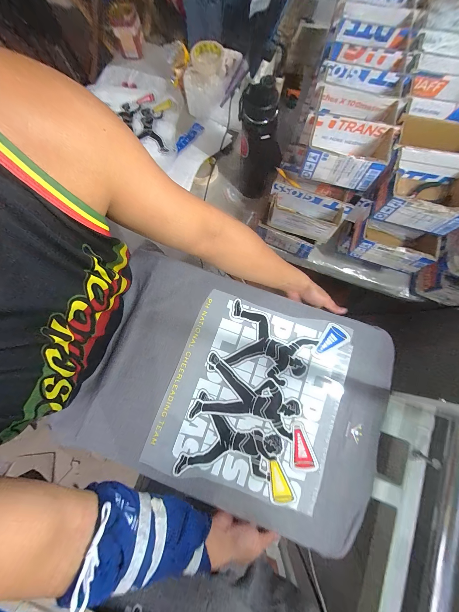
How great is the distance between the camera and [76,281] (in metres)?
0.238

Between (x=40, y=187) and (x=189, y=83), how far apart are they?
785 mm

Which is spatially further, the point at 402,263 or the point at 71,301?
the point at 402,263

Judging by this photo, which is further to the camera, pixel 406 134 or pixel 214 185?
pixel 214 185

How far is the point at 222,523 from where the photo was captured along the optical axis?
39.3 cm

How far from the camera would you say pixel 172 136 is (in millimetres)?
778

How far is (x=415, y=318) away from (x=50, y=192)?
852 millimetres

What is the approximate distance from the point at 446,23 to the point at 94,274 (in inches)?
35.02

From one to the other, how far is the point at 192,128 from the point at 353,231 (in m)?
0.639

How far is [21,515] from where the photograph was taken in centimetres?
21.7

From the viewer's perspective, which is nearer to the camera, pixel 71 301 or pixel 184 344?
pixel 71 301

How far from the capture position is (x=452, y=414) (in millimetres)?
510

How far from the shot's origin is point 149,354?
1.533 ft

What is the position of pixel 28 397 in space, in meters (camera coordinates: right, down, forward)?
(-0.214, 0.097, 0.238)

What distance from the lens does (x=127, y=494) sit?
0.323 metres

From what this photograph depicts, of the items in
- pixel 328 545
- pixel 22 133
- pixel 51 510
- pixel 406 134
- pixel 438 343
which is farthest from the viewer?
pixel 438 343

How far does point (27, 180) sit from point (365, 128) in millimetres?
594

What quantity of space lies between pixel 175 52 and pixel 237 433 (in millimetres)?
1087

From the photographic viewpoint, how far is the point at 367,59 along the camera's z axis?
518 mm

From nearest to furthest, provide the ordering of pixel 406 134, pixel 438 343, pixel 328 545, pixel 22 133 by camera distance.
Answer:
pixel 22 133, pixel 328 545, pixel 406 134, pixel 438 343

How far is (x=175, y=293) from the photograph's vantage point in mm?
492

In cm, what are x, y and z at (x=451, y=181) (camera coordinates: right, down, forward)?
(48.5, -27.2, 48.8)

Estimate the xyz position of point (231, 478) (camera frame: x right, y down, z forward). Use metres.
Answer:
(0.004, 0.318, 0.411)
